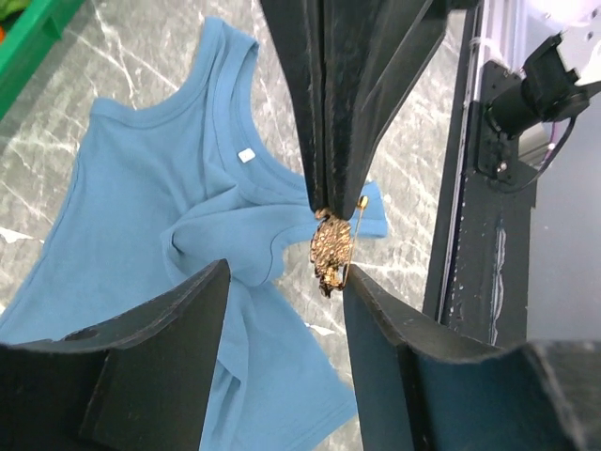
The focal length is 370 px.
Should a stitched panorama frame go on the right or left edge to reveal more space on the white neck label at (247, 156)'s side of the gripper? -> left
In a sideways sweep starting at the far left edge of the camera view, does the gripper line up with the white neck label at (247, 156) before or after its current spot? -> before
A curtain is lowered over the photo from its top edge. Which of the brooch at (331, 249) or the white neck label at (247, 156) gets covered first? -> the white neck label
